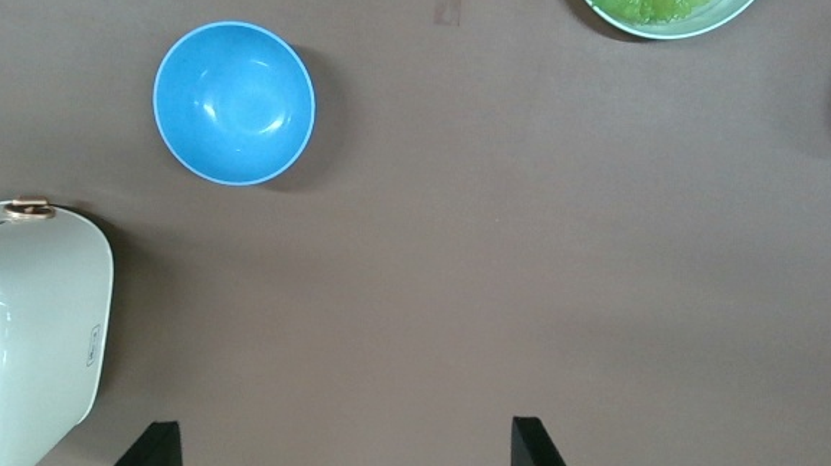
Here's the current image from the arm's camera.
Query: What's the camera depth reading for the blue bowl (cm)? Answer in JSON.
Result: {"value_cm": 51.2}
Query: Set the gripper width for the blue bowl: how wide is it (cm)? Answer in JSON.
Result: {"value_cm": 13.5}
